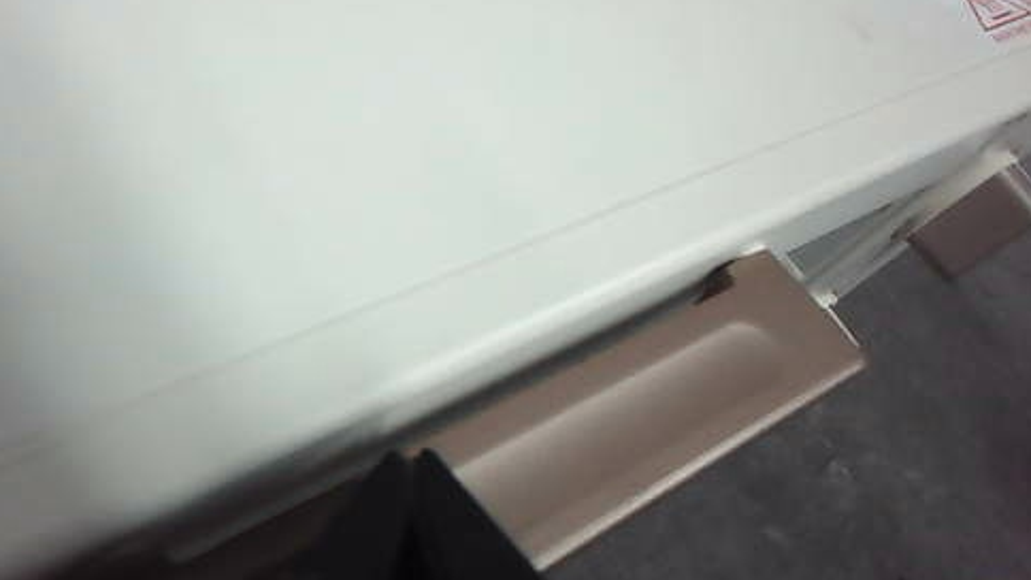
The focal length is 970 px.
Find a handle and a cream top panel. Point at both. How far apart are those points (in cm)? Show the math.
Handle: at (631, 414), depth ≈ 14.8 cm
Cream top panel: at (314, 52), depth ≈ 15.7 cm
Gap in the image plane ≈ 7.6 cm
Depth gap = 15.7 - 14.8 = 0.9 cm
Distance = sqrt(gap in the image plane^2 + depth gap^2) = sqrt(7.6^2 + 0.9^2) = 7.7 cm
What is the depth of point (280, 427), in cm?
12.3
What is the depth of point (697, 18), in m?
0.185
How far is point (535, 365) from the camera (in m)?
0.153
